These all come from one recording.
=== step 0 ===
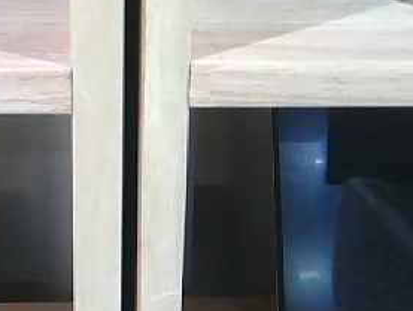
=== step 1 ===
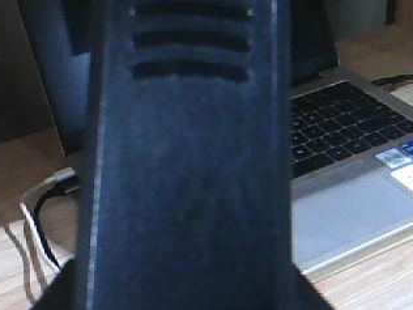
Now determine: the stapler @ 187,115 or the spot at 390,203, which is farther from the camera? spot at 390,203
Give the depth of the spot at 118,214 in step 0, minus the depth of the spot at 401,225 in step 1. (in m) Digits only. -0.212
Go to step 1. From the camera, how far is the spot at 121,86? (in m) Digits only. 0.093
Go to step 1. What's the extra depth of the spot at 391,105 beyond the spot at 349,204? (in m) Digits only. 0.115
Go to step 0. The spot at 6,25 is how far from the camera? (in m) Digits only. 0.290
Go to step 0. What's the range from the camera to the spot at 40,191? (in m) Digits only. 0.700
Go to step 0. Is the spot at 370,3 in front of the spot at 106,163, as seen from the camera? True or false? False
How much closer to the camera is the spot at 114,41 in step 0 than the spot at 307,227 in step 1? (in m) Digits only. 0.246
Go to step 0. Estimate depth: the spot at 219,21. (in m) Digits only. 0.306
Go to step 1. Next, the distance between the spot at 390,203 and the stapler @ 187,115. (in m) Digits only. 0.441
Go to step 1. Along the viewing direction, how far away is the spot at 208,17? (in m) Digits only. 0.095
